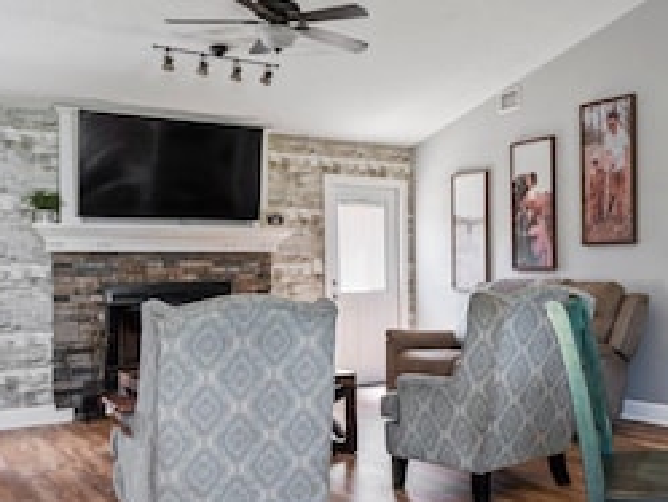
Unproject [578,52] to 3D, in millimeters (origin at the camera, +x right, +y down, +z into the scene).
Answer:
(1920, -1568, 6024)

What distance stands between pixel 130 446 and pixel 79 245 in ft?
12.6

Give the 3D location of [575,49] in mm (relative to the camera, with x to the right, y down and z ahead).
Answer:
(1905, -1593, 6045)

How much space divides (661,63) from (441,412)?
124 inches

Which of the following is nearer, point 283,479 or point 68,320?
point 283,479

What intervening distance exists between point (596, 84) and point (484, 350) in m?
3.15

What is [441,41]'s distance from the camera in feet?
19.3

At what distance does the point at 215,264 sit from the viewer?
7.38m

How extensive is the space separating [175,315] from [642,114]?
12.8 ft

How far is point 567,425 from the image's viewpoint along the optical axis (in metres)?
3.87

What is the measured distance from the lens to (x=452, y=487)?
4022 millimetres

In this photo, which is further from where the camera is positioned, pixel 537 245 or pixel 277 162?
pixel 277 162

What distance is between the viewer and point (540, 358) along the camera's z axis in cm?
366

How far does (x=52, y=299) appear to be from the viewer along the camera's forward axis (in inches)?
269

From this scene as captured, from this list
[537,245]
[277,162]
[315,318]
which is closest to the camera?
[315,318]

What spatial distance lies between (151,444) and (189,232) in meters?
4.23

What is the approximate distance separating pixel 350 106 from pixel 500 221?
1642 mm

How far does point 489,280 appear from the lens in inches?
277

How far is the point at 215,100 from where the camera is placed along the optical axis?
698cm

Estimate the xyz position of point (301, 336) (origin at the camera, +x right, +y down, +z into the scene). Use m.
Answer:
(-0.10, 0.33, 3.12)

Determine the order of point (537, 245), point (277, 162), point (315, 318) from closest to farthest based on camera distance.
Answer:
1. point (315, 318)
2. point (537, 245)
3. point (277, 162)

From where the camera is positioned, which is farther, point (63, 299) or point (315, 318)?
point (63, 299)

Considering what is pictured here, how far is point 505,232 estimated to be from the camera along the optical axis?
6.79 meters
